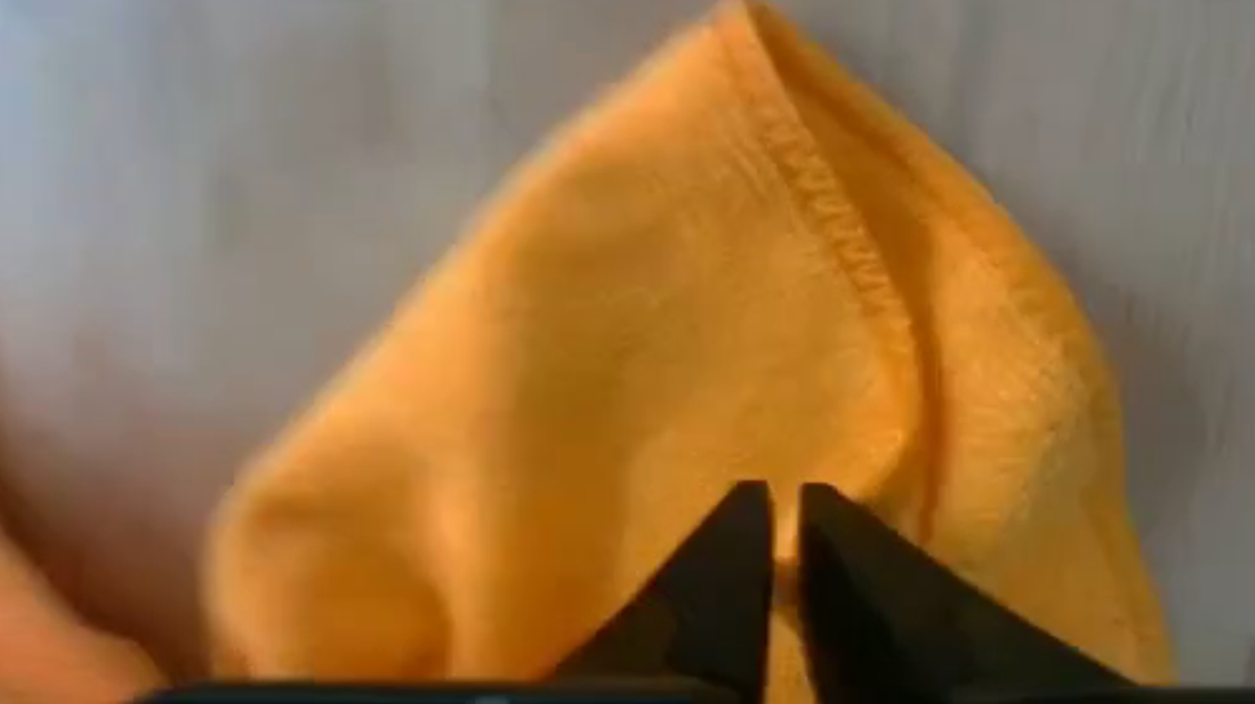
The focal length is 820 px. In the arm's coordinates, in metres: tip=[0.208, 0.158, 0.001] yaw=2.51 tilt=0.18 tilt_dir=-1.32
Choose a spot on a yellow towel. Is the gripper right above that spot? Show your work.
Yellow towel: at (743, 297)
Going straight down, the gripper lands at: (804, 480)
Offset right in the image ≈ -0.008 m
Offset up in the image ≈ 0.029 m
Image right, in the arm's axes = (cos(yaw), sin(yaw)) = (cos(2.51), sin(2.51)) = (-0.807, 0.590)
Image up, in the arm's axes = (-sin(yaw), cos(yaw)) = (-0.590, -0.807)
Move = offset right * image right + offset up * image up = -0.008 * (-0.807, 0.590) + 0.029 * (-0.590, -0.807) = (-0.011, -0.028) m
New position = tip + move = (0.208, 0.158) + (-0.011, -0.028) = (0.197, 0.130) m
Length of the move = sqrt((-0.011)^2 + (-0.028)^2) = 0.030 m
Lined up (within 0.02 m)? 0.030 >= 0.02, so no
